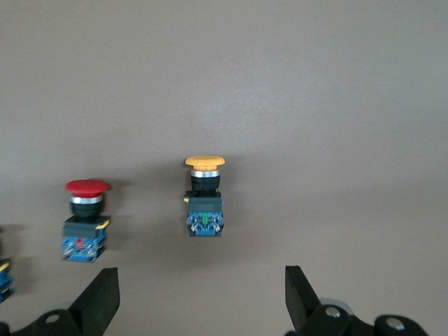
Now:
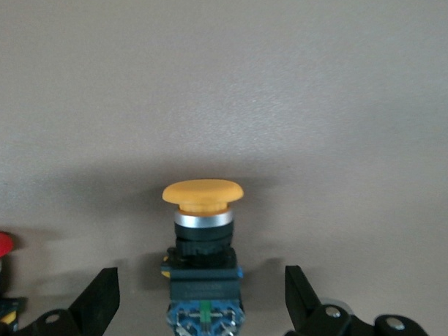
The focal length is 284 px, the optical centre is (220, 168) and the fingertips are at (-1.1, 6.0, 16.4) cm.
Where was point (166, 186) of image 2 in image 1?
[186, 157]
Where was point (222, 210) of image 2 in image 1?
[214, 169]
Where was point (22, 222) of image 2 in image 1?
[109, 176]
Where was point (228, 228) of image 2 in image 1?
[217, 178]
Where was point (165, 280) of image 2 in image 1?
[185, 205]
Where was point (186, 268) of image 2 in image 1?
[196, 197]
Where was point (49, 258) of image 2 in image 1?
[123, 195]
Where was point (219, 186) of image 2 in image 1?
[214, 157]
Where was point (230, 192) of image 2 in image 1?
[218, 160]
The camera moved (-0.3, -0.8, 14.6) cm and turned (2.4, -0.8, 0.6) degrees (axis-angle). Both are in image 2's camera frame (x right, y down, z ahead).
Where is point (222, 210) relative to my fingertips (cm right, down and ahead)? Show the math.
In image 1: (214, 169)
Lens distortion: small
Corrected for the turn = (214, 169) rotated by (-2.4, 0.8, -0.6) degrees = (218, 181)
Shift in y = 181 - 210 = -29 px
Pixels from centre = 181 - 168 = 13 px
Depth = (focal length × move down - pixels from centre × move ahead) / shift = (284 × (-0.8) - 13 × 14.6) / (-29) = (-227.2 - 189.8) / (-29) = -417 / (-29) = 14.4 cm
Right of the camera = (x - centre x) × depth / focal length = (222 - 220) × 14.4 / 284 = 0.1 cm
Down from the camera = (y - centre y) × depth / focal length = (210 - 168) × 14.4 / 284 = 2.1 cm
Offset = (right, down, depth) - fingertips = (0.1, 2.1, 14.4) - (-1.1, 6.0, 16.4) = (1.2, -3.9, -2.0) cm
Would the fingertips close on that exact spot? no
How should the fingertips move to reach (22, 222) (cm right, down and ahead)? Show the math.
In image 1: (109, 176)
Lens distortion: small
Corrected for the turn = (109, 176) rotated by (-2.4, 0.8, -0.6) degrees = (113, 189)
Shift in x = 113 - 22 = 91 px
Pixels from centre = 113 - 220 = -107 px
Depth = (focal length × move right - pixels from centre × move ahead) / shift = (284 × (-0.3) - (-107) × 14.6) / 91 = (-85.2 - (-1562.2)) / 91 = 1477 / 91 = 16.2 cm
Right of the camera ≈ -11.5 cm
Down from the camera ≈ 3.1 cm
Offset = (right, down, depth) - fingertips = (-11.5, 3.1, 16.2) - (-1.1, 6.0, 16.4) = (-10.4, -2.9, -0.2) cm
Would the fingertips close on that exact spot? no
